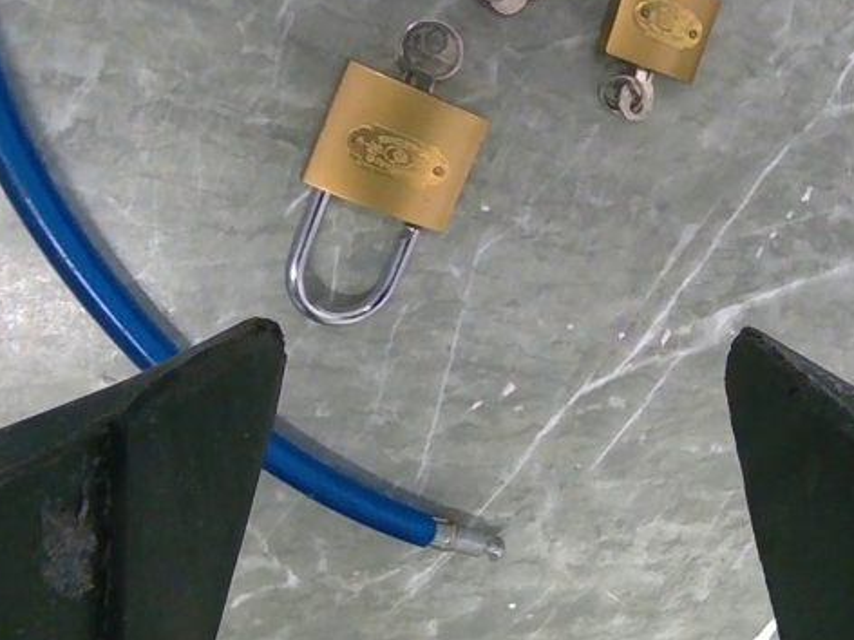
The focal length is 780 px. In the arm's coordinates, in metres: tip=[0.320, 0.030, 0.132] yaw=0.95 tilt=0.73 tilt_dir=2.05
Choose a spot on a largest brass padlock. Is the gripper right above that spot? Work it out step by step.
Largest brass padlock: at (398, 141)
Going straight down, the gripper lands at: (389, 222)
Error right in the picture ≈ 0.003 m
Error up in the picture ≈ 0.025 m
Picture right, in the arm's axes = (cos(yaw), sin(yaw)) = (cos(0.95), sin(0.95)) = (0.582, 0.813)
Picture up, in the arm's axes = (-sin(yaw), cos(yaw)) = (-0.813, 0.582)
Move = error right × picture right + error up × picture up = 0.003 × (0.582, 0.813) + 0.025 × (-0.813, 0.582) = (-0.019, 0.017) m
Goal = tip + move = (0.320, 0.030) + (-0.019, 0.017) = (0.301, 0.047) m
Distance to move = √((-0.019)² + 0.017²) = 0.025 m
Lined up (within 0.02 m)? 0.025 ≥ 0.02, so no
